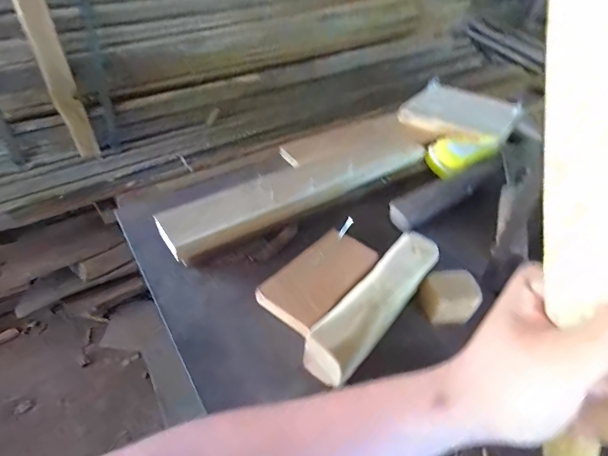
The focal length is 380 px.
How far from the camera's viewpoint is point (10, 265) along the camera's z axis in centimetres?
123.6

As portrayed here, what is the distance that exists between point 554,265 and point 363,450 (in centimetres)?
14.6

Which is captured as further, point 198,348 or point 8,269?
point 8,269

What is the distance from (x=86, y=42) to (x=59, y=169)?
0.412 meters

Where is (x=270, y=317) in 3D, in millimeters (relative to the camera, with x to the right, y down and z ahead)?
(-35, 92, 396)

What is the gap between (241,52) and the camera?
1.439 m

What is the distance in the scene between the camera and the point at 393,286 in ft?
1.175

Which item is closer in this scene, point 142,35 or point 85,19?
point 85,19

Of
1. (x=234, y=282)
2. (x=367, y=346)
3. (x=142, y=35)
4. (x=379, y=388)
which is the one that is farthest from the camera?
(x=142, y=35)

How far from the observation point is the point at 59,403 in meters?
1.090

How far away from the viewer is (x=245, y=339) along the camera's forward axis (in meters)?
0.380

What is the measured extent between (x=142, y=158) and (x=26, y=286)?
0.535 m

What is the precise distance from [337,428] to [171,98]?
135.4cm

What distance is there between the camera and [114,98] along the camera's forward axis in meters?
1.310

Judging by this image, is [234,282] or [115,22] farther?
[115,22]

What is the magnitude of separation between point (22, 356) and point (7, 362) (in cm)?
4.3

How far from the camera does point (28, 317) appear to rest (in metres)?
1.180

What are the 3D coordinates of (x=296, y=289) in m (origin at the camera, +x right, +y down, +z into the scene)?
(-0.008, 0.066, 0.409)

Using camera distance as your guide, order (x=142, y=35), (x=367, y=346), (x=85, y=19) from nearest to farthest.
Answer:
(x=367, y=346) → (x=85, y=19) → (x=142, y=35)

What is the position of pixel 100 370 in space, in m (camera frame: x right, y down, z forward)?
(-0.601, 0.420, 1.137)

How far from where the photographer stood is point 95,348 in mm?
1152

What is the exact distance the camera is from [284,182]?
502mm

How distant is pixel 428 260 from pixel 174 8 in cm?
137.7
